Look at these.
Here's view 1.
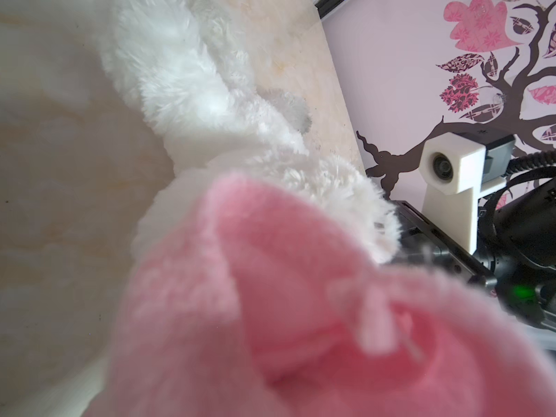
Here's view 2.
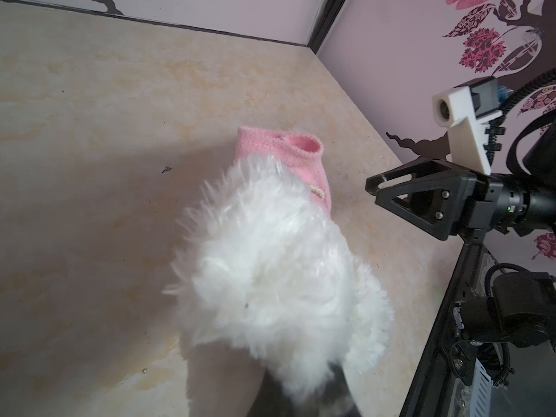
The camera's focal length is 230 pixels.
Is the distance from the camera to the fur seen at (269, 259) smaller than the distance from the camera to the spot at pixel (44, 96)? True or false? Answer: true
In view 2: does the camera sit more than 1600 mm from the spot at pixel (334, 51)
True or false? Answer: false
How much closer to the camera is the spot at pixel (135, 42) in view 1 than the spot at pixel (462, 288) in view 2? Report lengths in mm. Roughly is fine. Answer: 319 mm
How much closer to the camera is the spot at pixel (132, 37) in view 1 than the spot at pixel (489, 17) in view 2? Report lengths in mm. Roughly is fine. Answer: 316 mm
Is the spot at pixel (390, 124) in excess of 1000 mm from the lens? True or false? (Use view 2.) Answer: false
